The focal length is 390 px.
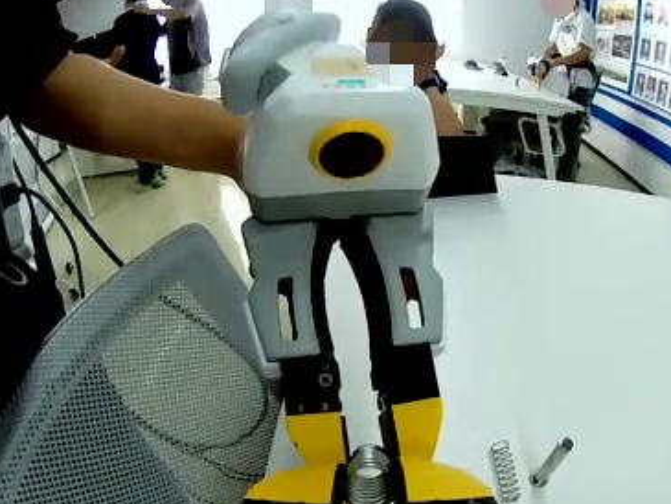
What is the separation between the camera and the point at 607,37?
292.7 cm

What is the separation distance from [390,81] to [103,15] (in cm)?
600.9

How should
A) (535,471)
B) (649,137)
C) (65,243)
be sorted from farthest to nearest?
(649,137)
(65,243)
(535,471)

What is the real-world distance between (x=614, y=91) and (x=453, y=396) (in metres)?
4.21

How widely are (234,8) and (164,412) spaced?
514.3cm

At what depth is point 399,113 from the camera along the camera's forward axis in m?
0.12

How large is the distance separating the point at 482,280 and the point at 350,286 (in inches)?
6.61

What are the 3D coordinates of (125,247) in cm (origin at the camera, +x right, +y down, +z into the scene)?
(-132.4, -4.8, 219.7)

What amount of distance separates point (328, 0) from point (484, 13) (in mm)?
1824

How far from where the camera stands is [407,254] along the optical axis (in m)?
0.16

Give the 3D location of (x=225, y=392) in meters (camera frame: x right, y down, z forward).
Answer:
(-0.099, 0.122, 0.317)

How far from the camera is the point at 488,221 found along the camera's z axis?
0.60 meters

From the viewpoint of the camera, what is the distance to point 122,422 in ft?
0.75

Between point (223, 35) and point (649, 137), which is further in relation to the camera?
point (223, 35)

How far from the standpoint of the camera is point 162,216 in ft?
8.27

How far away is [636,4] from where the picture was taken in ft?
7.39

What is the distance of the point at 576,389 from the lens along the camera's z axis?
30.8 centimetres

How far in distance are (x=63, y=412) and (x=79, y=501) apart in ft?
0.19

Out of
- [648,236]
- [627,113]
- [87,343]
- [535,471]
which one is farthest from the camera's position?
[627,113]

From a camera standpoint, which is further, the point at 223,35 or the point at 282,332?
the point at 223,35

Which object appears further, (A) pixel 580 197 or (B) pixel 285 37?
(A) pixel 580 197

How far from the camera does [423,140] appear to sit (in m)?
0.14

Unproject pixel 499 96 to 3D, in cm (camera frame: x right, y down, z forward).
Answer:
(89.0, -88.6, 191.0)
